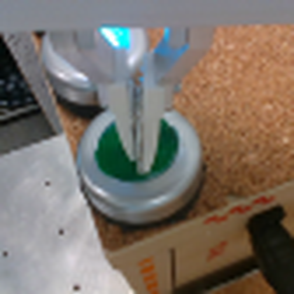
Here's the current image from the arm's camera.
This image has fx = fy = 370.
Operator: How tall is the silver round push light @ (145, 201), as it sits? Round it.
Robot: about 4 cm
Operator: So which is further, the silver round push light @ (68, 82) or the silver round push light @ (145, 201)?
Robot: the silver round push light @ (68, 82)
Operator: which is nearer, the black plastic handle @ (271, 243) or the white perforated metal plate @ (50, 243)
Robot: the black plastic handle
